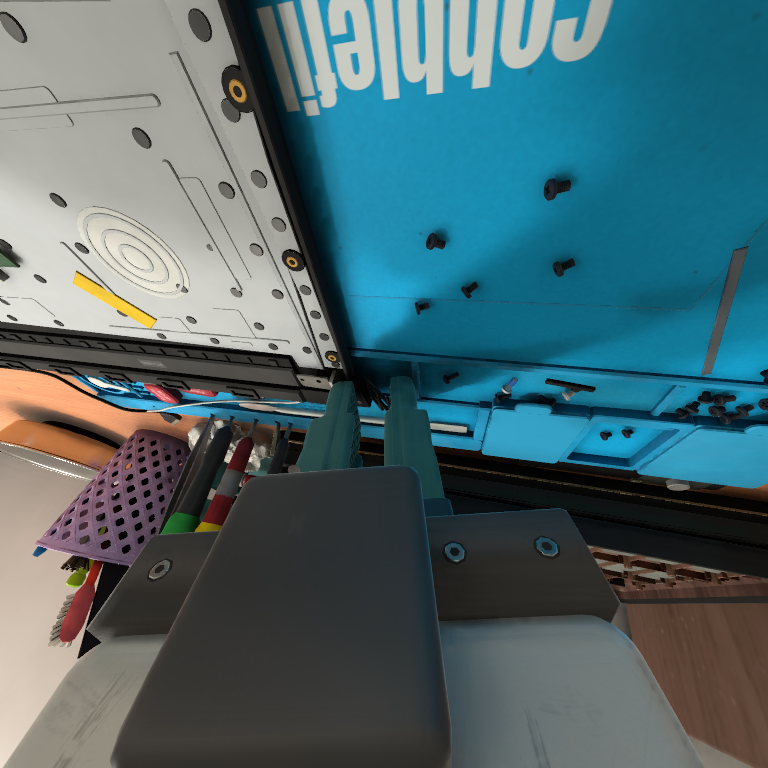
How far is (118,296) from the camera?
0.459 ft

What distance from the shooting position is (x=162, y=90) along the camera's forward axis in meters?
0.073

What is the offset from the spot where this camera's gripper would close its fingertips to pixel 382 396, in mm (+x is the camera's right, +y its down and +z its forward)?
(4, -4, -10)

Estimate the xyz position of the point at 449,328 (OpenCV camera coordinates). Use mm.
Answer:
(26, -22, 125)

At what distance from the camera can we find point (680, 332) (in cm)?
10.6

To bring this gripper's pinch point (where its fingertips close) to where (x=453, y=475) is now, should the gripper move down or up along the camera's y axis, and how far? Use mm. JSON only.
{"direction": "down", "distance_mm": 53}

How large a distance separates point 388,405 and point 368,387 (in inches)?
0.67

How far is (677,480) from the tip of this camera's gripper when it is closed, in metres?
0.182

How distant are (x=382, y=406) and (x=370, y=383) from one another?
0.013m

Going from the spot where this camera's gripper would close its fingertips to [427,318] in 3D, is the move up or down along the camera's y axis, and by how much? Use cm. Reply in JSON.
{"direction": "up", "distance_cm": 3.5}

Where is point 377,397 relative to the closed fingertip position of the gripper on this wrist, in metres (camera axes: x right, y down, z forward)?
(0.001, -0.003, -0.004)

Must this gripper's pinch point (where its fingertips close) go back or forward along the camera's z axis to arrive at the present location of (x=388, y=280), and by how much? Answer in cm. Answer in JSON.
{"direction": "back", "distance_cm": 4.6}

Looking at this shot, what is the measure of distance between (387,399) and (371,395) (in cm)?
2.1

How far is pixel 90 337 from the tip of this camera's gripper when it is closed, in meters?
0.163

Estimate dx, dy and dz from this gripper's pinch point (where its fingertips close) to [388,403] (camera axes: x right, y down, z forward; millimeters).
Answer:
(7, -1, -14)

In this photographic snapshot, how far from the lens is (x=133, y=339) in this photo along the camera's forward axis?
170mm

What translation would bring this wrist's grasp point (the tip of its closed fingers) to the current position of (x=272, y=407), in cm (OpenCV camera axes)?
(-7.0, 0.6, 5.4)

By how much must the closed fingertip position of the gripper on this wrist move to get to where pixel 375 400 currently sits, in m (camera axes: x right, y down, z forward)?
(0.000, -0.001, 0.005)

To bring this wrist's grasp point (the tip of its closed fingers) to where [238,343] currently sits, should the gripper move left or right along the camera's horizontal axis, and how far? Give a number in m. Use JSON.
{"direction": "left", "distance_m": 0.065}

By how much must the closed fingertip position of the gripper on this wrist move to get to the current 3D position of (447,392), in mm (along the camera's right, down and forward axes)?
(37, -5, 3)
